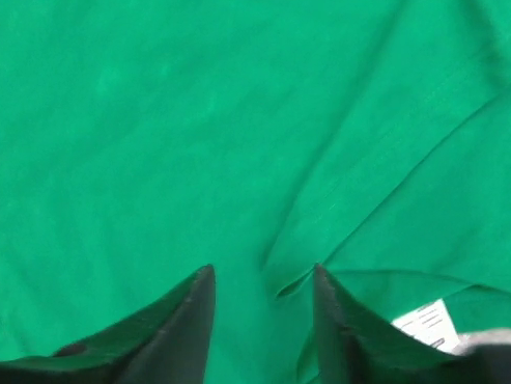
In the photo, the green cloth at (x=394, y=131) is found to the right of the gripper.
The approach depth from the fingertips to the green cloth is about 3.5 inches.
